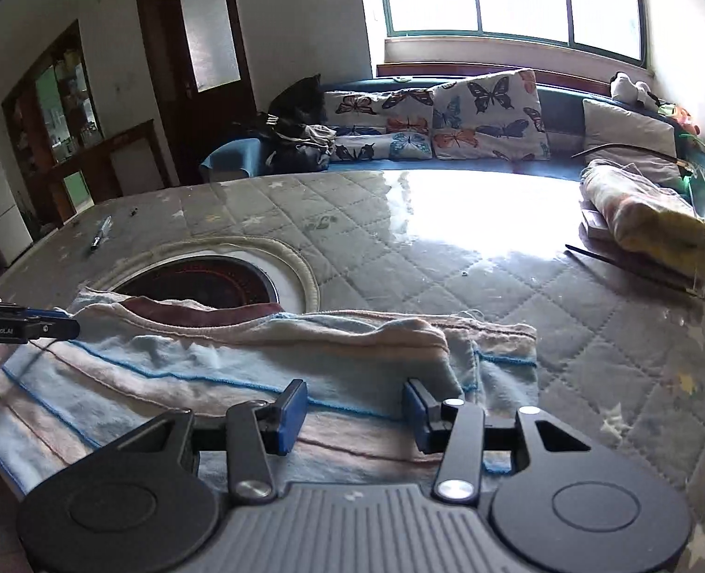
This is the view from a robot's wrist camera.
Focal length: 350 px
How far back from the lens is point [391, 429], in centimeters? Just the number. 14.3
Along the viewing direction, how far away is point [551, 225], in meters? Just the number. 0.295
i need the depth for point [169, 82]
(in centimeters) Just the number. 210.7
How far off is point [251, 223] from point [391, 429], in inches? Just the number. 11.6
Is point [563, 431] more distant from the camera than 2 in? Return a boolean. True
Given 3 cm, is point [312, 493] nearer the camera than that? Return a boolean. False
